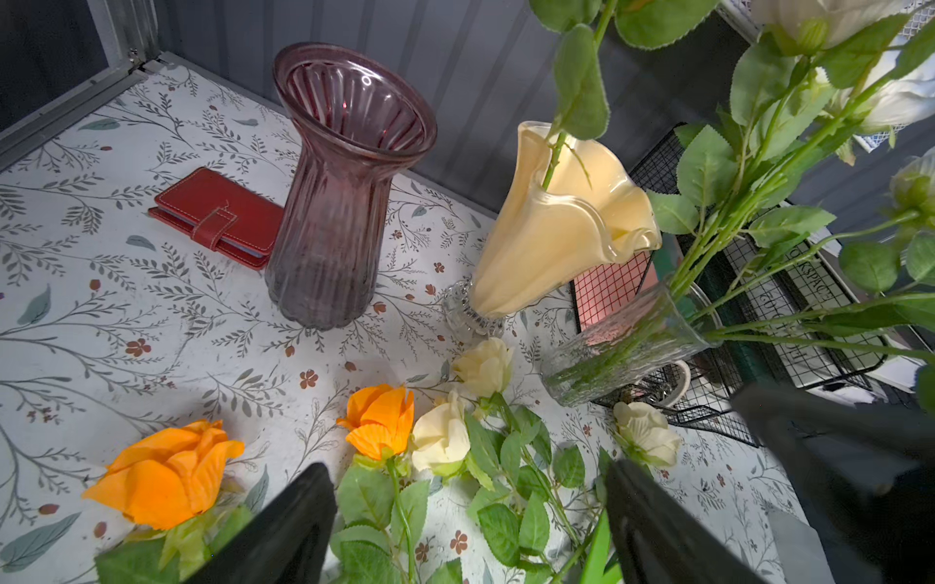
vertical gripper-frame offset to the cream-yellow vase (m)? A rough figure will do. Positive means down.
-0.02
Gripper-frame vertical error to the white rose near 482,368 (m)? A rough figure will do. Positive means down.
0.13
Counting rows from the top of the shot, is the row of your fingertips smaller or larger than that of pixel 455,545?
smaller
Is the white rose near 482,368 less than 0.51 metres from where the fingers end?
yes
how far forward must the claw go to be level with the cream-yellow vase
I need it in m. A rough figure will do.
0.18
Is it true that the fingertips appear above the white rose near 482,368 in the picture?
no
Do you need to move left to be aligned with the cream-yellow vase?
no
